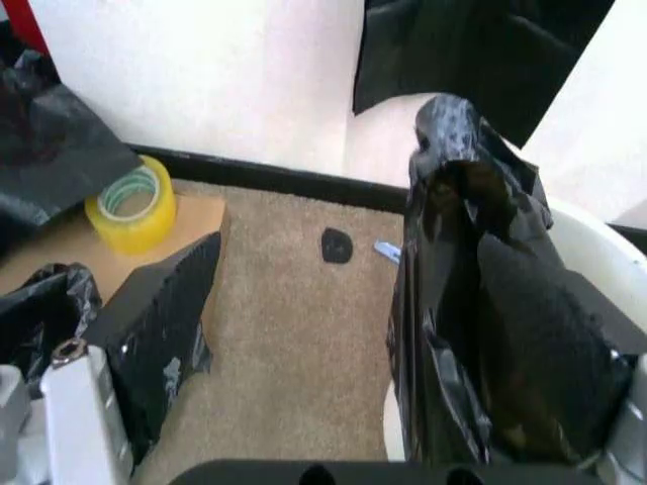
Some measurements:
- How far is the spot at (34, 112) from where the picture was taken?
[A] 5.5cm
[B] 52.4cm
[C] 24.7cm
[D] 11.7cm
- [B]
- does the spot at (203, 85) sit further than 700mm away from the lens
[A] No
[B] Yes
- [A]
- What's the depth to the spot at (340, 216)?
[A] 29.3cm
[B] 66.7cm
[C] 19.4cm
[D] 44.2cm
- [B]
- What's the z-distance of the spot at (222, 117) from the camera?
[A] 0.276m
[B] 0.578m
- [B]
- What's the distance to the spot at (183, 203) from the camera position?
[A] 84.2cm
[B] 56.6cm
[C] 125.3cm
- [B]
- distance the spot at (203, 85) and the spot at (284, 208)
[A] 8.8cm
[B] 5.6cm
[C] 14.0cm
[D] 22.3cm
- [D]
